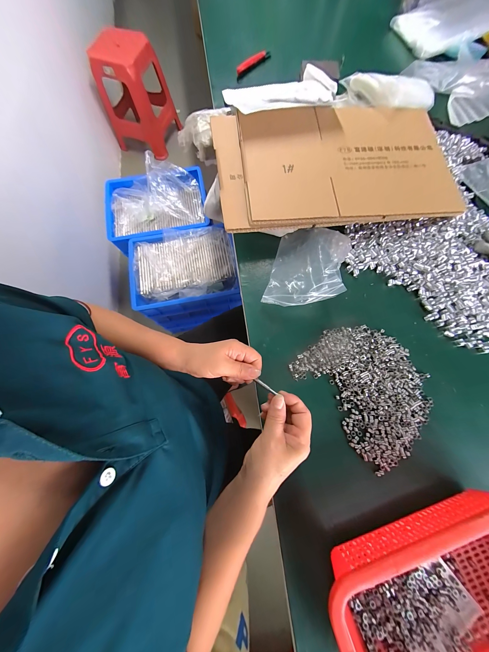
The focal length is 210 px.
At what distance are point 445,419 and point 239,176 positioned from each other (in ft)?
1.895

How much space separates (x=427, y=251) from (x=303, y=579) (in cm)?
58.4

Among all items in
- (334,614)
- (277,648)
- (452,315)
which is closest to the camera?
(334,614)

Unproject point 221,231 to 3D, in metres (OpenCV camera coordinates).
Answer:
(-0.091, -0.379, 0.839)

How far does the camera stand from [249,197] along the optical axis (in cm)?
39.8

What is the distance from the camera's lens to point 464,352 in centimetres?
38.7

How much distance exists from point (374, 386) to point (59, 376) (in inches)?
16.55

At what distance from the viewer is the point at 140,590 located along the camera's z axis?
0.152 metres

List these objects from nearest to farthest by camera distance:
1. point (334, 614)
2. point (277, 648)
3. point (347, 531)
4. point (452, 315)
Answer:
point (334, 614), point (347, 531), point (452, 315), point (277, 648)

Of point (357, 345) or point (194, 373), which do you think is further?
point (357, 345)

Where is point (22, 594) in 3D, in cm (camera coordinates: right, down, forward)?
(-10.3, 12.4, 9.7)

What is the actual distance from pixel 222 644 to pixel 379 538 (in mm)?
816

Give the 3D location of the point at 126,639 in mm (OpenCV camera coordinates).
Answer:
(-77, 205, 137)

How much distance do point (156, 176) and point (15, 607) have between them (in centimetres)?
105.2

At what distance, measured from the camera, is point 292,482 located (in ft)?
1.095

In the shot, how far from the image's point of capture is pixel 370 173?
0.419 meters

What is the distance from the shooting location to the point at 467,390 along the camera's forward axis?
368mm

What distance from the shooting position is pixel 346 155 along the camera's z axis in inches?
16.62

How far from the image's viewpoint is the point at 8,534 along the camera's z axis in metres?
0.111

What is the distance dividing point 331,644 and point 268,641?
110.8 centimetres

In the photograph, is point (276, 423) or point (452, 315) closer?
point (276, 423)

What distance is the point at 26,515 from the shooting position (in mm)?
118

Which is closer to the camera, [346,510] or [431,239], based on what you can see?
[346,510]
